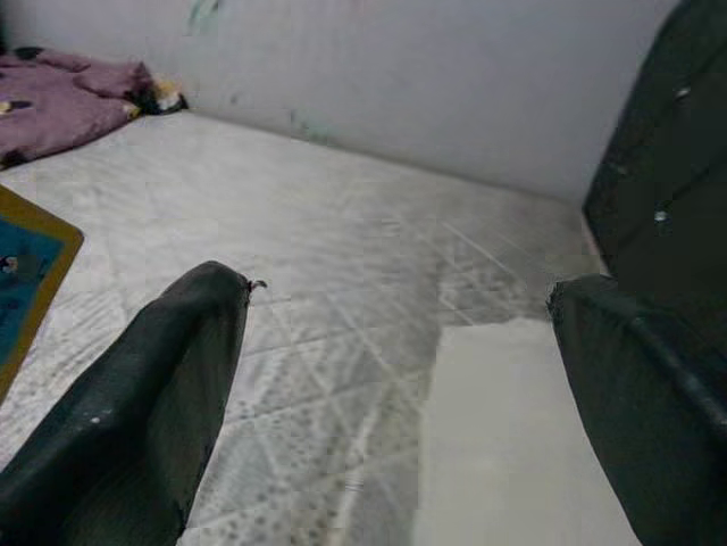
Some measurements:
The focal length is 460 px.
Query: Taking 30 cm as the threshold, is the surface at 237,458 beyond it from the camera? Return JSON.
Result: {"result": true}
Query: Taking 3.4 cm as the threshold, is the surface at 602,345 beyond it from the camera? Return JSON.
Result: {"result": true}
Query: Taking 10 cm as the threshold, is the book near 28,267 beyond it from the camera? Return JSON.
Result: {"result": true}
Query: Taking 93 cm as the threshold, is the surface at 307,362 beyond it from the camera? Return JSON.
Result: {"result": false}
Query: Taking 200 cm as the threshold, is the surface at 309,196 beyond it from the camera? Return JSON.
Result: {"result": false}
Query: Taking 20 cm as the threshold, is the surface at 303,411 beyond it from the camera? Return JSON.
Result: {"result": true}
